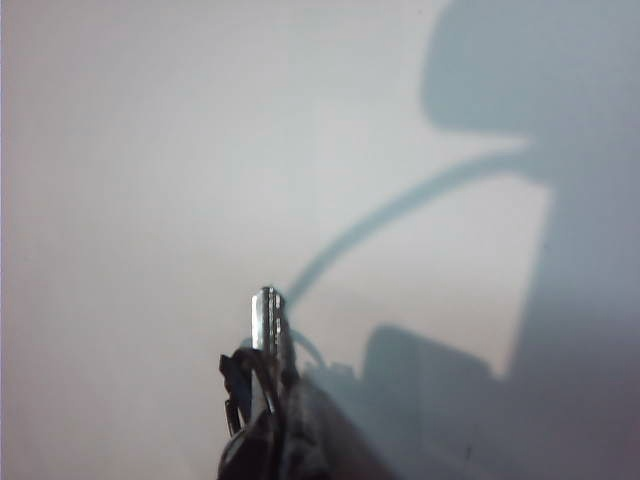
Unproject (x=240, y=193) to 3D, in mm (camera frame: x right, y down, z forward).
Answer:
(-24, -13, 127)

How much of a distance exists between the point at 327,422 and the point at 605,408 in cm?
6.0

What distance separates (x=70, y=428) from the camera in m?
0.21

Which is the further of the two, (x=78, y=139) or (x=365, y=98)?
(x=78, y=139)

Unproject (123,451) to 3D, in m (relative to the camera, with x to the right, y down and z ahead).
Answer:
(-0.080, 0.084, 0.181)

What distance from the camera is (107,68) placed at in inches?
6.51

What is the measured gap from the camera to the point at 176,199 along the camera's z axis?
0.15 meters

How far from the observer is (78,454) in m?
0.21

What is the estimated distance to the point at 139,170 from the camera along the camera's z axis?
15.8 cm

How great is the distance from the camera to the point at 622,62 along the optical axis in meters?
0.07

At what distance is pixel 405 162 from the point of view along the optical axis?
0.10 metres

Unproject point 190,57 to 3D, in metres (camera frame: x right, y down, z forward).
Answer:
(-0.040, -0.054, 0.136)

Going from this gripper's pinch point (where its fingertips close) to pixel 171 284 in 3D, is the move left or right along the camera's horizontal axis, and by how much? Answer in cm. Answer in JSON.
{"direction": "left", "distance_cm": 4.2}

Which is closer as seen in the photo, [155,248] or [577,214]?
[577,214]

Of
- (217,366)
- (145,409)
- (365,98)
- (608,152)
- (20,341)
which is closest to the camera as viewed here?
(608,152)

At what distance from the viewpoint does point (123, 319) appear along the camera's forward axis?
0.17 m

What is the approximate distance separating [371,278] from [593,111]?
5.3 cm

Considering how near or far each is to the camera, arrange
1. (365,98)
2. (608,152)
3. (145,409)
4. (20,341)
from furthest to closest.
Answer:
1. (20,341)
2. (145,409)
3. (365,98)
4. (608,152)

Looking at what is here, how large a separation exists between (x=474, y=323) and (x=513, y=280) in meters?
0.01

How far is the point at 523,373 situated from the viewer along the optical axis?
8.3 cm

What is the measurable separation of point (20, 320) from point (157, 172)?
5.94 inches

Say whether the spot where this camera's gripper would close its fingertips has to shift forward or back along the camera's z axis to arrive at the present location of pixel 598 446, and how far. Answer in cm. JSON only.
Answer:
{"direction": "back", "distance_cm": 1.9}

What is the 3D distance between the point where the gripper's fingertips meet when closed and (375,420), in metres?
0.02

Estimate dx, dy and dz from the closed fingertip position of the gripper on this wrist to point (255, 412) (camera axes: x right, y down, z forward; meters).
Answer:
(-0.008, 0.005, 0.015)

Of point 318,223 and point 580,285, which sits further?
point 318,223

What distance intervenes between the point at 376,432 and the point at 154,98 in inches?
4.76

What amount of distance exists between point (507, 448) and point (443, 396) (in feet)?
0.05
